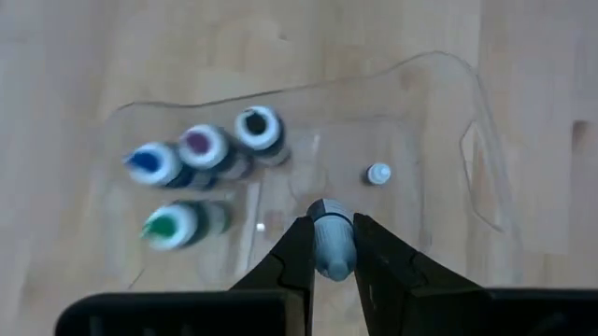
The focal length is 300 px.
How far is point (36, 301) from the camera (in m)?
0.290
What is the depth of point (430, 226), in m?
0.284
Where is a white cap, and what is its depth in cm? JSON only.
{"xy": [378, 171], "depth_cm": 25.0}
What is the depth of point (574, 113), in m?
0.291
